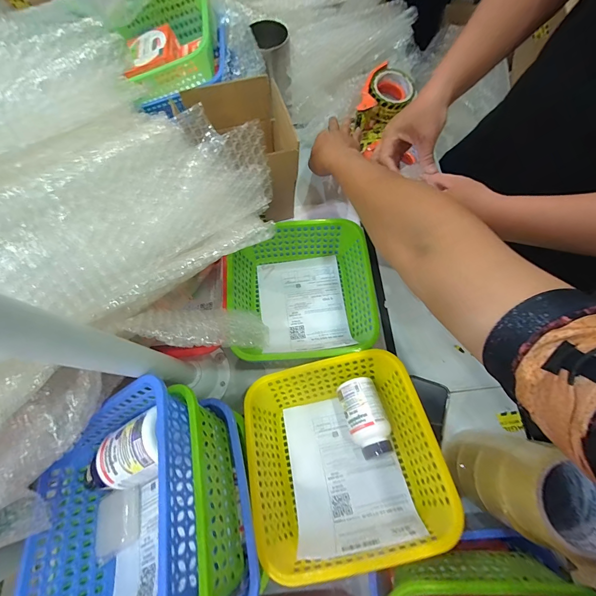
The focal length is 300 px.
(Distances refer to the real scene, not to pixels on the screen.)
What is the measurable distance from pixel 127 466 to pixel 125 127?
1.215ft

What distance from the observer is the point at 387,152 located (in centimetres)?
47.0

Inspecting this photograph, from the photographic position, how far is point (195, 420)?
0.318 metres

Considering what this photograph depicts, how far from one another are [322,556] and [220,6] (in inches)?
33.98

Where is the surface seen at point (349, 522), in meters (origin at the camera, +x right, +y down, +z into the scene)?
(0.064, 0.279, 0.379)

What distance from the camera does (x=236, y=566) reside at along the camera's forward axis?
11.68 inches

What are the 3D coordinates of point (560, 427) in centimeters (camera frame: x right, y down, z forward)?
(16.8, 8.2, 19.4)

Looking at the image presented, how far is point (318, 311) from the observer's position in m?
0.540

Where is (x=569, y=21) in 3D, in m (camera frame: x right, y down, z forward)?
(0.395, -0.401, 0.442)

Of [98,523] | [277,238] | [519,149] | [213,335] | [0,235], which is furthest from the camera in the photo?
[519,149]

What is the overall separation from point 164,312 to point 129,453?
0.506 feet

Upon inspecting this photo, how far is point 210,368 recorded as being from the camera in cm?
51.9

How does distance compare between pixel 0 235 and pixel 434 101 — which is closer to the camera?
pixel 0 235

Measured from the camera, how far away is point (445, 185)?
0.443 m

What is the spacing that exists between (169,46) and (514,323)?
756mm

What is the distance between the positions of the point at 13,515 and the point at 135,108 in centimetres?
44.5

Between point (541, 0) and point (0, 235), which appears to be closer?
point (0, 235)

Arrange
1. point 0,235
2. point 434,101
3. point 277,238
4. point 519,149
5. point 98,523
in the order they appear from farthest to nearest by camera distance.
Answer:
point 519,149
point 277,238
point 434,101
point 98,523
point 0,235

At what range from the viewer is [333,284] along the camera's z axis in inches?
21.84

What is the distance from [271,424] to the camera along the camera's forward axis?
452 mm

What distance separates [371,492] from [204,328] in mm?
305

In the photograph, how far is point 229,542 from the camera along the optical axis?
0.302 meters

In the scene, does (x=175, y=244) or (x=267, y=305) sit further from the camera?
(x=267, y=305)
